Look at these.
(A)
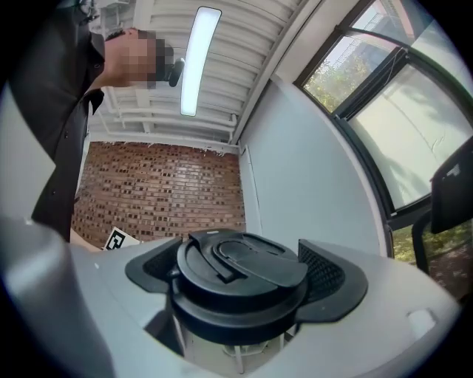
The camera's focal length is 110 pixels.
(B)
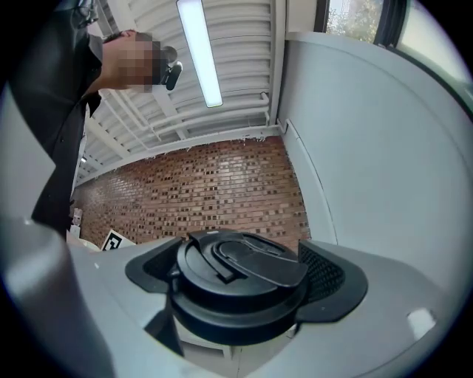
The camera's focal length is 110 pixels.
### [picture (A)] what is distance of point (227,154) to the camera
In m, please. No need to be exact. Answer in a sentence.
The depth of point (227,154) is 1.9 metres.

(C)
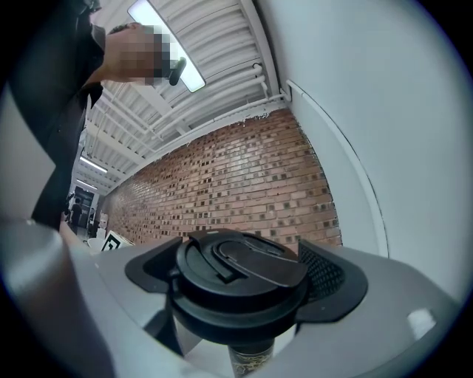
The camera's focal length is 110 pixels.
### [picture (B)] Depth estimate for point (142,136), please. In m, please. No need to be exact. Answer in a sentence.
Looking through the camera, point (142,136) is about 1.7 metres away.

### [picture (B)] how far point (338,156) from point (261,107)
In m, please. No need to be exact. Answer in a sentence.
The 3D distance between point (338,156) and point (261,107) comes to 1.3 metres.

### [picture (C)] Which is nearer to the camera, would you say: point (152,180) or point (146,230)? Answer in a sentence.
Comparing point (152,180) and point (146,230), the smaller distance from the camera belongs to point (146,230).

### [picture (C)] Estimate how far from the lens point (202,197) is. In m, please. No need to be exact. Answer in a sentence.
Point (202,197) has a depth from the camera of 1.1 metres.

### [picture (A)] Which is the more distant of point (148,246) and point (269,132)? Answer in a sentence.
Comparing point (148,246) with point (269,132), the object at greater depth is point (269,132).

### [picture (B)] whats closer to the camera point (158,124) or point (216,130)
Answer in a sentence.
Between point (158,124) and point (216,130), the one more in the foreground is point (158,124).

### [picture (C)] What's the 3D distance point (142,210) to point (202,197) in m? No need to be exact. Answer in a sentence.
A string stretched from point (142,210) to point (202,197) would measure 1.3 metres.

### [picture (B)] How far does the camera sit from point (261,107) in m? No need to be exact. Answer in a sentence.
The camera sees point (261,107) at a depth of 1.4 metres.

